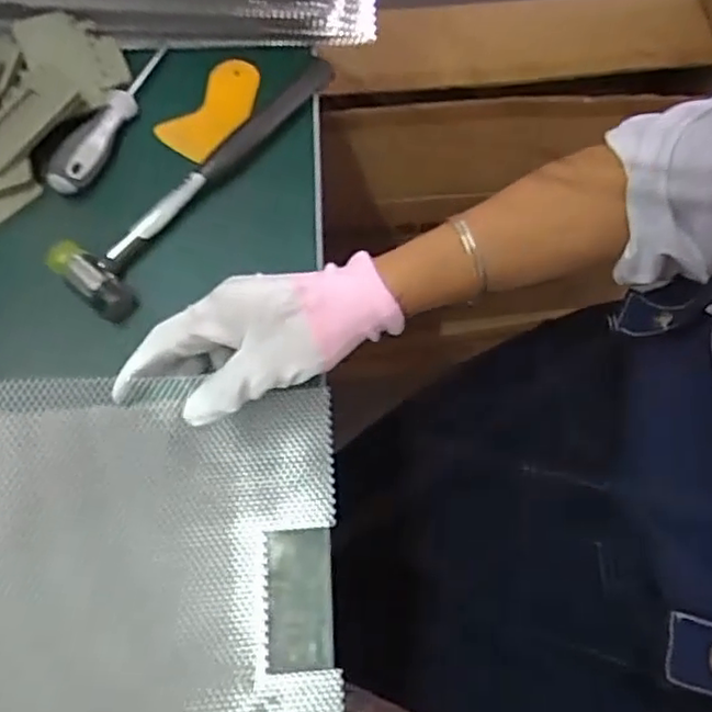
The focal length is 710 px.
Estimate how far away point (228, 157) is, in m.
0.492
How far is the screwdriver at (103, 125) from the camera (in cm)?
52.1
